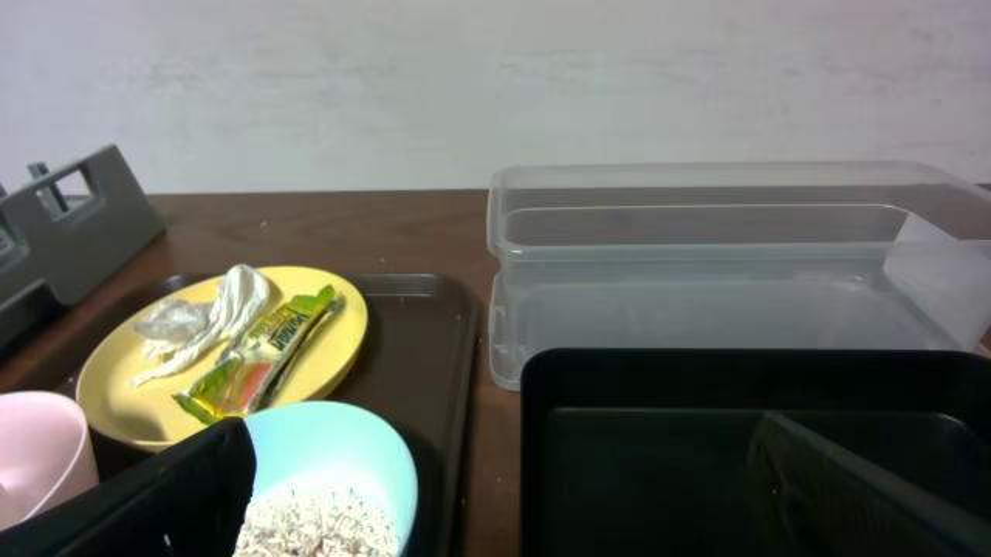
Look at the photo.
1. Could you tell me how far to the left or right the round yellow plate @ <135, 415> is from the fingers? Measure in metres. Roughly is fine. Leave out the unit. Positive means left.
0.22
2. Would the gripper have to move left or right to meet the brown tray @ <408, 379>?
left
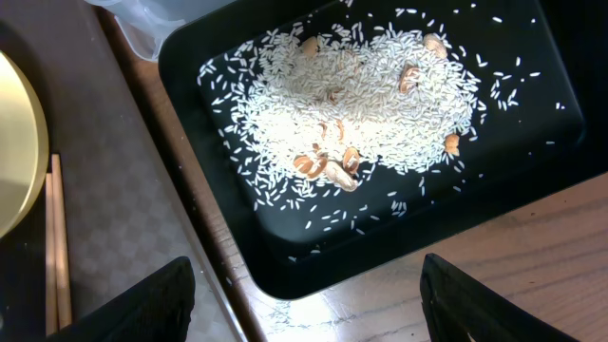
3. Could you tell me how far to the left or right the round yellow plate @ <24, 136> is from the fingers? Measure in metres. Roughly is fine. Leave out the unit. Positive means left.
0.21
